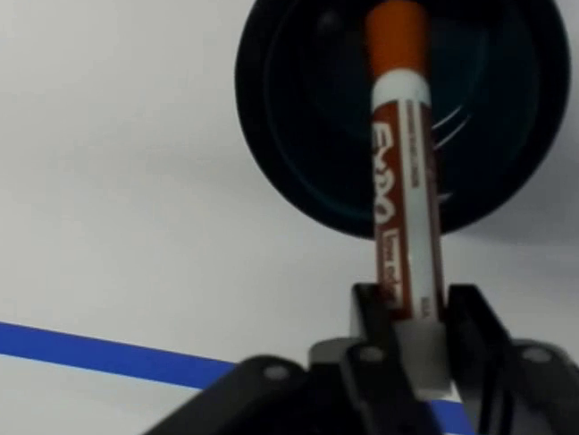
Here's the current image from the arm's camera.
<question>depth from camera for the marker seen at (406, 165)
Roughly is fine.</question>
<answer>The marker seen at (406, 165) sits 19cm from the camera.</answer>
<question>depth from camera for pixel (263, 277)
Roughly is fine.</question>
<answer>Pixel (263, 277) sits 35cm from the camera.</answer>
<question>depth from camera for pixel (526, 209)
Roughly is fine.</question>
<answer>Pixel (526, 209) sits 32cm from the camera.</answer>
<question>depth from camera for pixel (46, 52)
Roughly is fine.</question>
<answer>Pixel (46, 52) sits 31cm from the camera.</answer>
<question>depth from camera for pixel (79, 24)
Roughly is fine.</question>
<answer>Pixel (79, 24) sits 30cm from the camera.</answer>
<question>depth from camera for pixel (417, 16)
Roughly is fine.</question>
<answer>Pixel (417, 16) sits 22cm from the camera.</answer>
